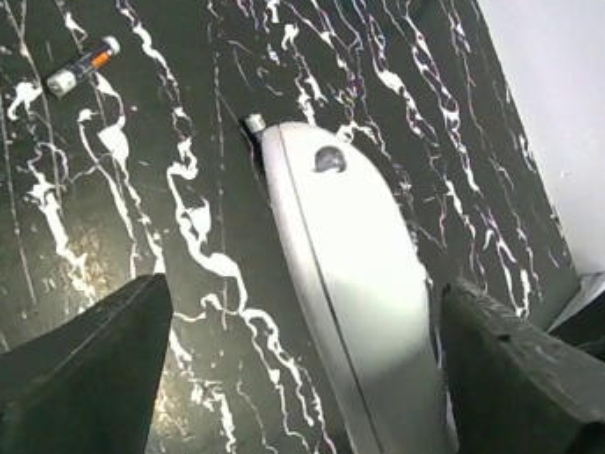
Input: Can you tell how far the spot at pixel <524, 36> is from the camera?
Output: around 673 mm
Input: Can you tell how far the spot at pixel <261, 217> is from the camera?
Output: around 404 mm
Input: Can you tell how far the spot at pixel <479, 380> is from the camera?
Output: around 120 mm
